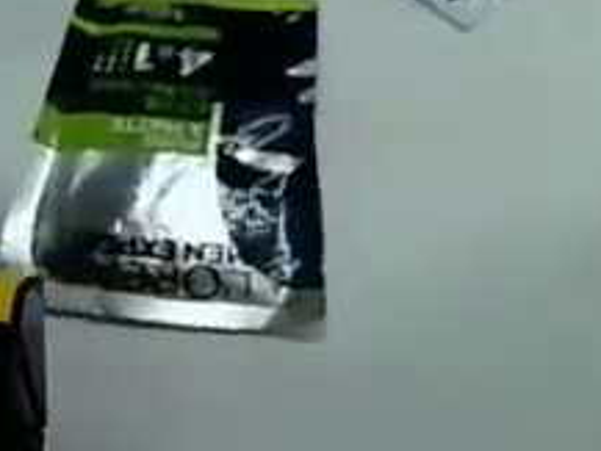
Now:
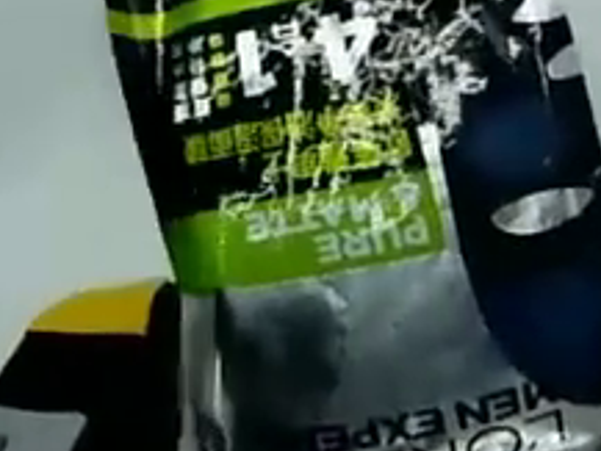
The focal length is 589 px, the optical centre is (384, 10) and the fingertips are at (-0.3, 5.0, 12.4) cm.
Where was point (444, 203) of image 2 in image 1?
[213, 138]
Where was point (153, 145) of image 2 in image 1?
[72, 76]
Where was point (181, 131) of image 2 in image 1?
[93, 74]
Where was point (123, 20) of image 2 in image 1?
[80, 20]
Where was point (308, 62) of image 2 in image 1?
[171, 63]
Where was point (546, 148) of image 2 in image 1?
[280, 130]
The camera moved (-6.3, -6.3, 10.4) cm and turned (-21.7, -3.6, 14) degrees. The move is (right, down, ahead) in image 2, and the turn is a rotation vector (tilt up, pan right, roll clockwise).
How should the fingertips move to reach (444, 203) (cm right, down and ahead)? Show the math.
In image 1: (213, 138)
Lens distortion: small
Corrected for the turn = (213, 138) rotated by (21.7, 3.6, -14) degrees = (263, -54)
Shift in y = -54 - 203 = -257 px
Pixels from centre = -54 - 10 = -64 px
Depth = (focal length * move down - pixels from centre * move ahead) / shift = (589 * (-6.3) - (-64) * 10.4) / (-257) = (-3710.7 - (-665.6)) / (-257) = -3045.1 / (-257) = 11.8 cm
Right of the camera = (x - centre x) * depth / focal length = (444 - 384) * 11.8 / 589 = 1.2 cm
Down from the camera = (y - centre y) * depth / focal length = (203 - 10) * 11.8 / 589 = 3.9 cm
From the fingertips = (right, down, depth) - fingertips = (1.2, 3.9, 11.8) - (-0.3, 5.0, 12.4) = (1.5, -1.1, -0.6) cm
Is that point where the fingertips would close? yes
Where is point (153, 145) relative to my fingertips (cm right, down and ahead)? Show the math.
In image 1: (72, 76)
Lens distortion: noticeable, but triangulation still works here
Corrected for the turn = (72, 76) rotated by (21.7, 3.6, -14) degrees = (114, -78)
Shift in y = -78 - 145 = -223 px
Pixels from centre = -78 - 10 = -88 px
Depth = (focal length * move down - pixels from centre * move ahead) / shift = (589 * (-6.3) - (-88) * 10.4) / (-223) = (-3710.7 - (-915.2)) / (-223) = -2795.5 / (-223) = 12.5 cm
Right of the camera ≈ -5.3 cm
Down from the camera ≈ 3.1 cm
From the fingertips = (right, down, depth) - fingertips = (-5.3, 3.1, 12.5) - (-0.3, 5.0, 12.4) = (-5.0, -1.9, 0.1) cm
Is that point where the fingertips would close? no
